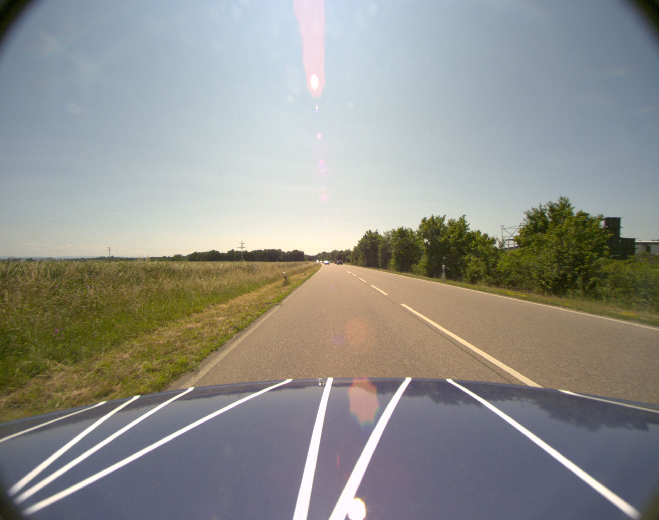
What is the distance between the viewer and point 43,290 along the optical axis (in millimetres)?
6329

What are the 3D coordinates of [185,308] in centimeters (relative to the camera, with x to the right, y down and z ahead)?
(-456, 143, 729)

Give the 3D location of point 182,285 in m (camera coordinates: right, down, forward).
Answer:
(-5.79, 0.89, 9.05)

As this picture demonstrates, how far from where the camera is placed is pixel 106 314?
5.49 meters

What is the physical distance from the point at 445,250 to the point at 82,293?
19.6 meters

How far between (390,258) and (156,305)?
33.4m

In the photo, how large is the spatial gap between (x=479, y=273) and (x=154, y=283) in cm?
1719

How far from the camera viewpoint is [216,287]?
33.0ft

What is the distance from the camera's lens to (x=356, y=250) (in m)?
70.0

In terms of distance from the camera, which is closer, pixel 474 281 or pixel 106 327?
pixel 106 327

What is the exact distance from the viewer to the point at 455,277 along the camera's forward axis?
16599 mm

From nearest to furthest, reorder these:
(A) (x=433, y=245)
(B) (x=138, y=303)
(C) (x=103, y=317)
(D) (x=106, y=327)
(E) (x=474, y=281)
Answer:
(D) (x=106, y=327), (C) (x=103, y=317), (B) (x=138, y=303), (E) (x=474, y=281), (A) (x=433, y=245)

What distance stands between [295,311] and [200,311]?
3.07 meters

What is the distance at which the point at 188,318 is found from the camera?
269 inches

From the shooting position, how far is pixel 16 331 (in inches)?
161

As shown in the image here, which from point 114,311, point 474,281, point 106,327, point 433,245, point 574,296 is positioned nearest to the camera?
point 106,327

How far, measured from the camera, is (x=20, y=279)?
241 inches

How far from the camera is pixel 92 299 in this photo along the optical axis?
5.75 meters

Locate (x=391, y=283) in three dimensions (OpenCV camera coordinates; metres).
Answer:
(3.97, 1.38, 15.18)

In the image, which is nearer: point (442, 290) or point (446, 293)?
point (446, 293)

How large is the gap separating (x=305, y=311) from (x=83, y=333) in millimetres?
5181

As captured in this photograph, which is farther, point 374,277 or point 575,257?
point 374,277

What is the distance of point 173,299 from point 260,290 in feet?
20.5
